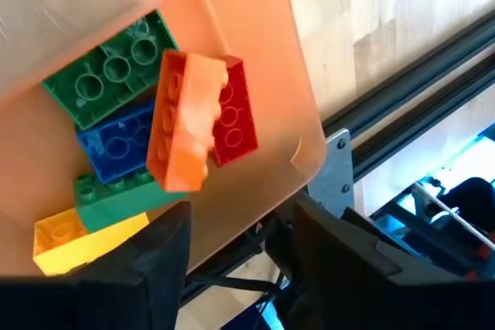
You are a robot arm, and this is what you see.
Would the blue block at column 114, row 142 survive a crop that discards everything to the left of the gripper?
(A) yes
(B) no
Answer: B
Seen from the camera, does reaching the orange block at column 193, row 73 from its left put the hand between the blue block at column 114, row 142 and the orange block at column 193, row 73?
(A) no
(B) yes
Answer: B
